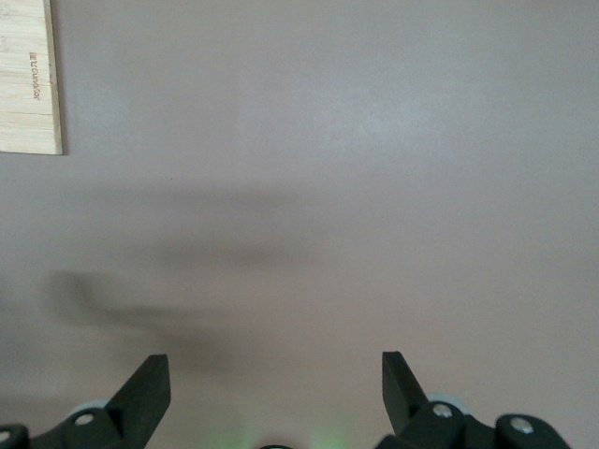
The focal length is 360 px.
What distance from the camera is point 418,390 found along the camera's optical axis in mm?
118

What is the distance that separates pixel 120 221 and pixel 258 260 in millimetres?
249

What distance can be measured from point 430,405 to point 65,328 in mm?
752

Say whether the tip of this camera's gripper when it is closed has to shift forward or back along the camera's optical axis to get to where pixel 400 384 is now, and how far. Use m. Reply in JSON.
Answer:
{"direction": "back", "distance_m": 0.041}

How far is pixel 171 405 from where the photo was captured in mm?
696

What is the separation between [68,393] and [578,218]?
981 mm

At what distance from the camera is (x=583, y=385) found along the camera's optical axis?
65.8 cm

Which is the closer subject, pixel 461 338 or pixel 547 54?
pixel 547 54

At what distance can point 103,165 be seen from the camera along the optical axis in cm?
60.3

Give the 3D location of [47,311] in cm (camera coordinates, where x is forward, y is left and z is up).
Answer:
(66.4, 47.1, -15.9)

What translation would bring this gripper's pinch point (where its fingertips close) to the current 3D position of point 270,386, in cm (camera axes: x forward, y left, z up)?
(51.7, 4.7, -24.4)

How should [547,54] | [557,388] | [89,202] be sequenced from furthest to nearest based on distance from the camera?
1. [557,388]
2. [89,202]
3. [547,54]

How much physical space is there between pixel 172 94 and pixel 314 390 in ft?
1.897

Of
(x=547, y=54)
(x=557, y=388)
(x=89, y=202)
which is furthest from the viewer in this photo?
(x=557, y=388)

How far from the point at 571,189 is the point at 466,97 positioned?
0.232 m

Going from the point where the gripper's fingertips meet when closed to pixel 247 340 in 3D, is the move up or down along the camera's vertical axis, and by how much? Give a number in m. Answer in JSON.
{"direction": "down", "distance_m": 0.149}

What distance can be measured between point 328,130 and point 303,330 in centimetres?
35.2

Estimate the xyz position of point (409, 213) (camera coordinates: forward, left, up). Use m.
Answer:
(0.603, -0.179, 0.020)

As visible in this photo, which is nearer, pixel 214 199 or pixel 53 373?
pixel 214 199

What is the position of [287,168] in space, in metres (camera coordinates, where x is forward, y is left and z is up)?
(0.594, 0.023, 0.094)

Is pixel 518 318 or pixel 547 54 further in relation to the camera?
pixel 518 318

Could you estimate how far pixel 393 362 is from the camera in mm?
139

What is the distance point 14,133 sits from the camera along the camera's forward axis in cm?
58.0

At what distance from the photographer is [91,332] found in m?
0.670

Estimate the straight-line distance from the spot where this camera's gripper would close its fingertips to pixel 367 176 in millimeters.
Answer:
466

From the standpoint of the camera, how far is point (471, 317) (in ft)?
2.092

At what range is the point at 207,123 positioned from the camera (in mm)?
583
